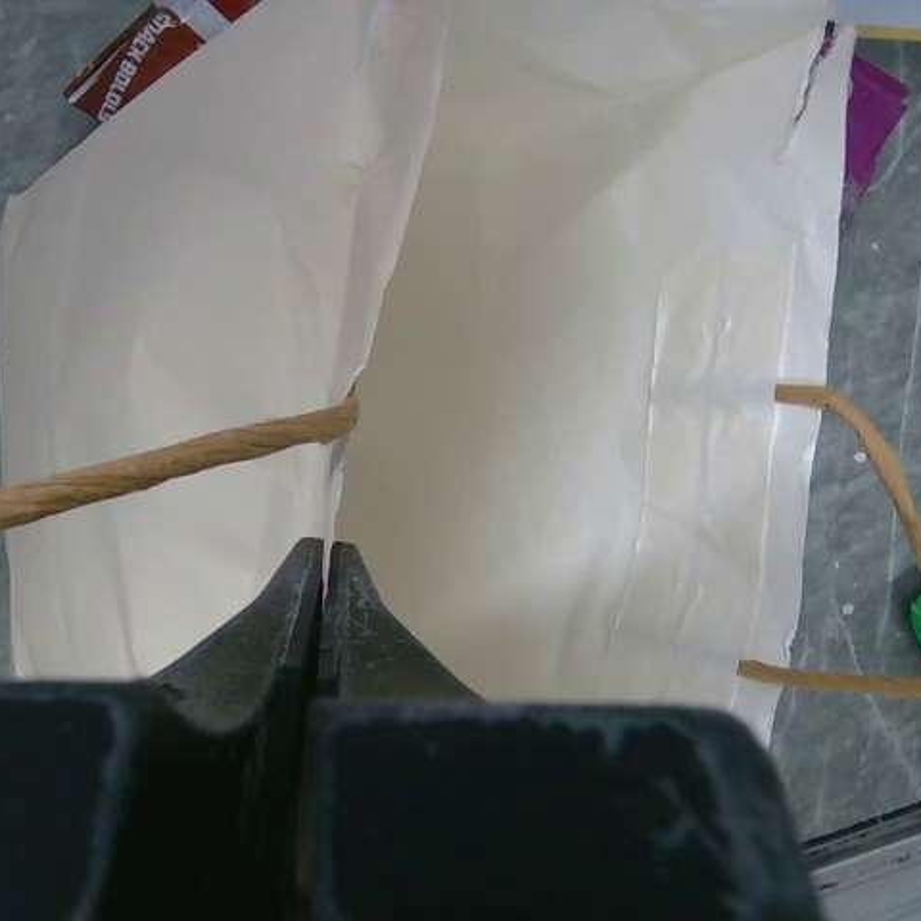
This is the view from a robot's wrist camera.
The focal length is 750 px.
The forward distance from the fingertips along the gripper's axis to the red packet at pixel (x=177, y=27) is 13.2 in.
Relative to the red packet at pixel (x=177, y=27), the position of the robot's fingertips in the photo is lower.
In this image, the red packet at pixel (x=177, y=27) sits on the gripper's left.
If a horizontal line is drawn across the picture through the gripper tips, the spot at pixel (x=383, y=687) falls below it.
